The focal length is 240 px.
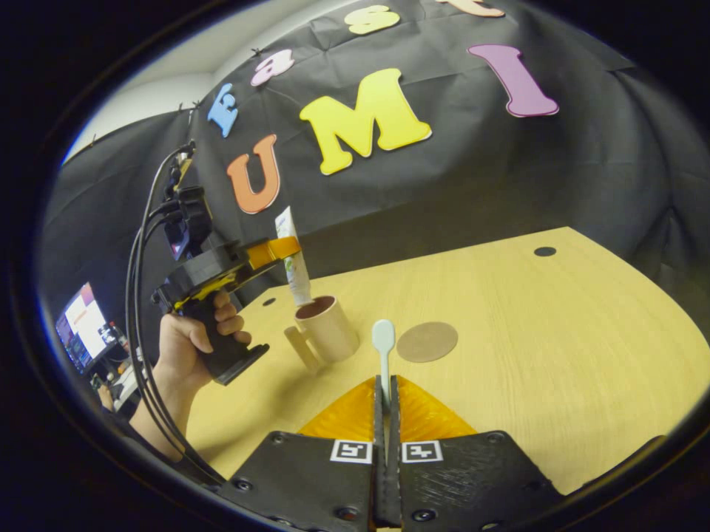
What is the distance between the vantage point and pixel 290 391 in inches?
11.56

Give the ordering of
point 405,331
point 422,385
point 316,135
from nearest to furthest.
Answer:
point 422,385 → point 405,331 → point 316,135

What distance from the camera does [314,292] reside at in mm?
672

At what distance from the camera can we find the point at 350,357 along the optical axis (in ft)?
1.089

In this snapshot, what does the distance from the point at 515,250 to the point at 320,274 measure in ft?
1.928

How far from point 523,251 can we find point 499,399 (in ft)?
1.315

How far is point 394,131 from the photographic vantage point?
0.525 m

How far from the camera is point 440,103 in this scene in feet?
1.414

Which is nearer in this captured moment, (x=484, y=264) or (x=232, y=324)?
(x=232, y=324)

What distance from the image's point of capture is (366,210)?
647 millimetres

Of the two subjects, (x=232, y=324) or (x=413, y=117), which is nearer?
(x=232, y=324)

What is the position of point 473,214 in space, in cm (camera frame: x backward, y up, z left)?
(-52.8, 15.0, -29.2)

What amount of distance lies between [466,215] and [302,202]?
1.636 feet

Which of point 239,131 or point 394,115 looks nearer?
point 394,115

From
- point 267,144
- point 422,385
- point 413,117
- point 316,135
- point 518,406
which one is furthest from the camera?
point 267,144

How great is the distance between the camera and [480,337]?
0.264m

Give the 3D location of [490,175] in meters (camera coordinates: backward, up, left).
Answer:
(-0.461, 0.252, -0.313)

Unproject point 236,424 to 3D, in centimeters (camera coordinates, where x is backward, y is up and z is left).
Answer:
(-24.1, -25.9, 19.1)

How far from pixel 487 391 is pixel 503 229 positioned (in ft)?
1.587

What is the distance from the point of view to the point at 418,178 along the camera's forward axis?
547 millimetres

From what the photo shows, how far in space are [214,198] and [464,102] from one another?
43.18 inches

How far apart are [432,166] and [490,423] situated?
58.7cm

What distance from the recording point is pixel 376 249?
685 mm
